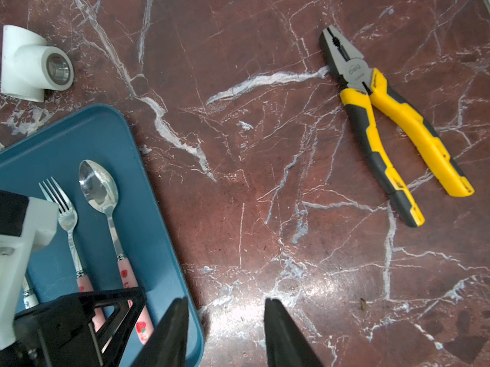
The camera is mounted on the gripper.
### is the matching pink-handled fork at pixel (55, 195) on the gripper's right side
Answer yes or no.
No.

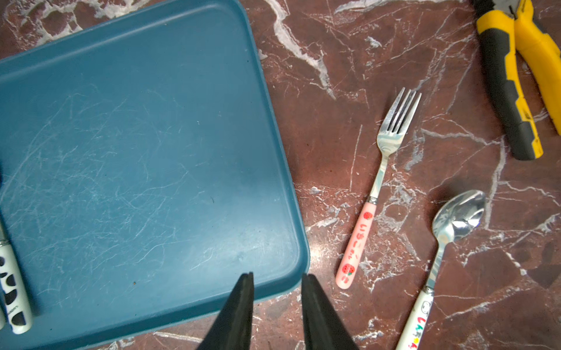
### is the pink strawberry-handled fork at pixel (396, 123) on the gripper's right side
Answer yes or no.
Yes.

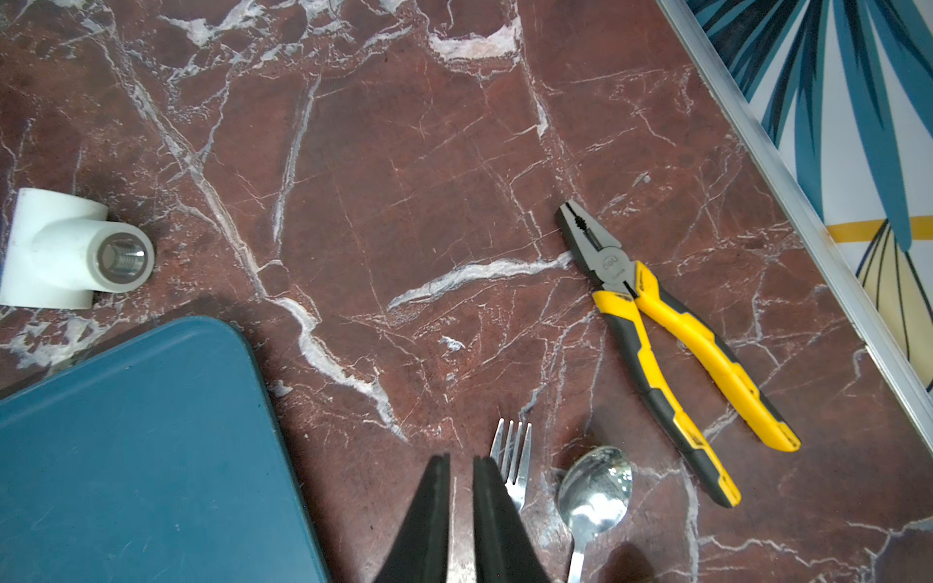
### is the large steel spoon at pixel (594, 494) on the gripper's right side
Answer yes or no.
Yes.

